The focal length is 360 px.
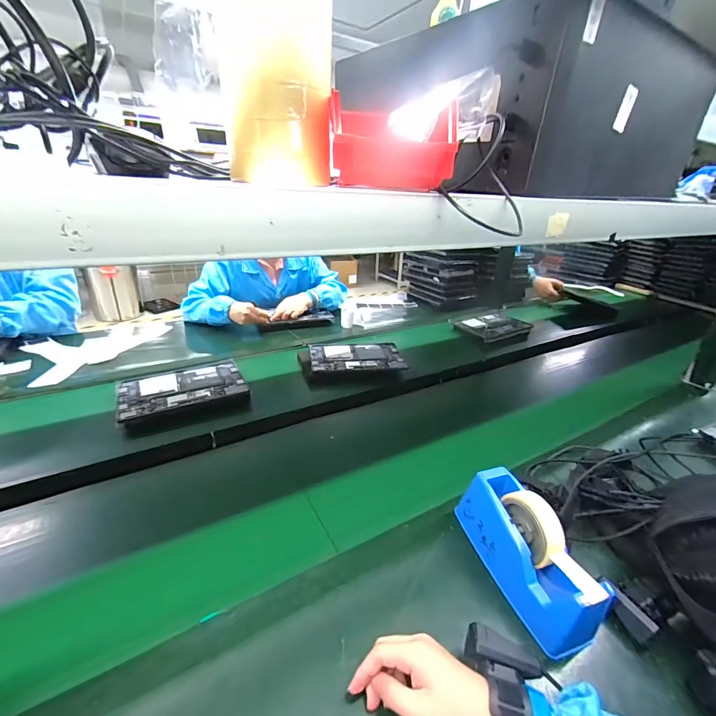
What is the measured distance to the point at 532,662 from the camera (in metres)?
0.36

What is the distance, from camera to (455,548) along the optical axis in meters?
0.52

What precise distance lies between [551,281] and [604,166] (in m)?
1.26

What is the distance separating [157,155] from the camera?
29.3 cm

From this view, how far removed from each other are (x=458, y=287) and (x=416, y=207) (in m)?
1.22

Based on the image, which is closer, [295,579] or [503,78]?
[503,78]

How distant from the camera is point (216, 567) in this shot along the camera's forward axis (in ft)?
1.64

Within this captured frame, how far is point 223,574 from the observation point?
49.0 centimetres

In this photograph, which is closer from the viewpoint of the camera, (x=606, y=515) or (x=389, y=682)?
(x=389, y=682)

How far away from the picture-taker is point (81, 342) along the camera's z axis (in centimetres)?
102.8

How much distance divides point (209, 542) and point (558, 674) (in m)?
0.47

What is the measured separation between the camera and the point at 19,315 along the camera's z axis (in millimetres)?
946

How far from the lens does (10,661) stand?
14.11 inches

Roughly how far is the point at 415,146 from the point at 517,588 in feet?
1.66

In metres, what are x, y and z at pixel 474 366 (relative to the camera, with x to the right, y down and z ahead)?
(0.335, 0.025, 1.030)

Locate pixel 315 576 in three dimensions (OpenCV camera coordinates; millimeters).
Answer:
(-55, 282, 463)

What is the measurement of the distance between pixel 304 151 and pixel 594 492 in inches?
24.83

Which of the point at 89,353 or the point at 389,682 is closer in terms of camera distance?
the point at 389,682

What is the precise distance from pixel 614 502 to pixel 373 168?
0.58m

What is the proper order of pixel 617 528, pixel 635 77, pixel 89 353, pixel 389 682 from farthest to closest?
pixel 89 353
pixel 617 528
pixel 635 77
pixel 389 682

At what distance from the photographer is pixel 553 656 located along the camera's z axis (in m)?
0.41

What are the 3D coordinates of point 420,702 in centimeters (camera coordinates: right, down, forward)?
(5.6, 31.2, 32.5)

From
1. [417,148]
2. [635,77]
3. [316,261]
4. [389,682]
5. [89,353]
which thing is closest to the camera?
[417,148]
